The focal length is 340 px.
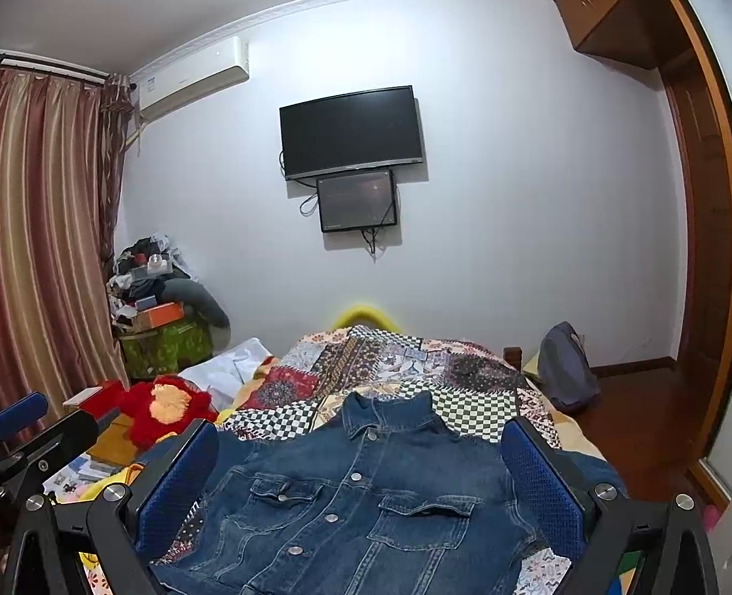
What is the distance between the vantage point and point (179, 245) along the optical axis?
1983 mm

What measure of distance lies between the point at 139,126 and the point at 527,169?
2637mm

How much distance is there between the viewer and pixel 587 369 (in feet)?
4.828

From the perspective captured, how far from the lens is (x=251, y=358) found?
126.7 cm

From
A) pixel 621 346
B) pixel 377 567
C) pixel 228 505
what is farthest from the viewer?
pixel 621 346

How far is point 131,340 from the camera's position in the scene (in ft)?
5.254

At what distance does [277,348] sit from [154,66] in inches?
91.16

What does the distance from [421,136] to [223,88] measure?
132.2cm

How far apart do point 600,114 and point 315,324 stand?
220.5cm

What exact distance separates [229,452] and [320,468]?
21.6 cm

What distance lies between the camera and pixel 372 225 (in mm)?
1709

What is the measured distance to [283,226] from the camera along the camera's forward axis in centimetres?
186.1

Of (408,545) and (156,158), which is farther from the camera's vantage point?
(156,158)

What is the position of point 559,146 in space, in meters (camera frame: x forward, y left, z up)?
(1.523, -1.085, 0.866)

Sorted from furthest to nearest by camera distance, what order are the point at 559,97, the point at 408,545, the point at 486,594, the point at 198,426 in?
the point at 559,97, the point at 408,545, the point at 486,594, the point at 198,426

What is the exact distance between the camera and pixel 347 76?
1.620 meters

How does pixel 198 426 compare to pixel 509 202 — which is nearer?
pixel 198 426

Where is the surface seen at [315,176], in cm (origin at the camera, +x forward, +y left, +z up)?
(173.4, 27.4, 66.5)

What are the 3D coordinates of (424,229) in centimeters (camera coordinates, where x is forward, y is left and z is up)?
(174.6, -30.9, 36.3)

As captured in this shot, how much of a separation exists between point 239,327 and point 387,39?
2005 mm

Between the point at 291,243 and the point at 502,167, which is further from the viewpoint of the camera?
the point at 291,243

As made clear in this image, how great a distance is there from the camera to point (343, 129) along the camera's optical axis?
5.348 ft

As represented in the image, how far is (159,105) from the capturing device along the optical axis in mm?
1711
